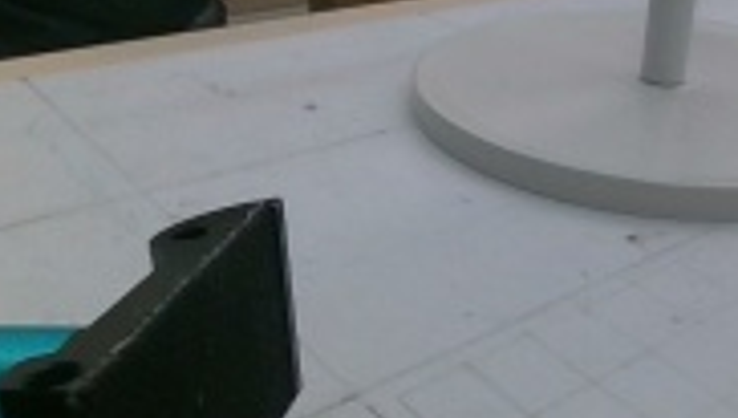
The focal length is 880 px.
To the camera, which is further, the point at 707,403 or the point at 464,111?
the point at 464,111

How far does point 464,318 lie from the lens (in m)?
0.233

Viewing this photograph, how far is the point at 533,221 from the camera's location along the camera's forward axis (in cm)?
27.8

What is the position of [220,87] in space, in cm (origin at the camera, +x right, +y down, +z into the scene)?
(-5.9, -5.1, 39.0)

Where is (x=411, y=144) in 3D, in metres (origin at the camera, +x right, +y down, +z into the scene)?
(0.017, -0.024, 0.335)

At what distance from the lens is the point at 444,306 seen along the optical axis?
0.783ft

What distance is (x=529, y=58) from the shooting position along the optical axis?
1.259 feet

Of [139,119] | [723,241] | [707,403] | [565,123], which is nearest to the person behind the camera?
[707,403]

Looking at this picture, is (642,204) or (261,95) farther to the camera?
(261,95)

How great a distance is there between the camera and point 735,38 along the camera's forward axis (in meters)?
0.411

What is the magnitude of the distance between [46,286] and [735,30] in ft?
1.104

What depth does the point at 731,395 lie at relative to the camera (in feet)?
0.649

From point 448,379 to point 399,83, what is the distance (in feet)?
0.664

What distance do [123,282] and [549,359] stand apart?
0.388 ft

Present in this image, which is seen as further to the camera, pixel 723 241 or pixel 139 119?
pixel 139 119

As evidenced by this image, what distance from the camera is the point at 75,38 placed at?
3.815 feet

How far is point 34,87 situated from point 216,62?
0.073 metres

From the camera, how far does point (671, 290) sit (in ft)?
0.782

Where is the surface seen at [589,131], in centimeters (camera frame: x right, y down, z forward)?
(8.0, -2.8, 31.2)

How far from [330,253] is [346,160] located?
0.210ft

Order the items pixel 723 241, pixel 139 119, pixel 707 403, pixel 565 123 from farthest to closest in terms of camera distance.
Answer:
pixel 139 119 > pixel 565 123 > pixel 723 241 > pixel 707 403

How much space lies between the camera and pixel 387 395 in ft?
0.683
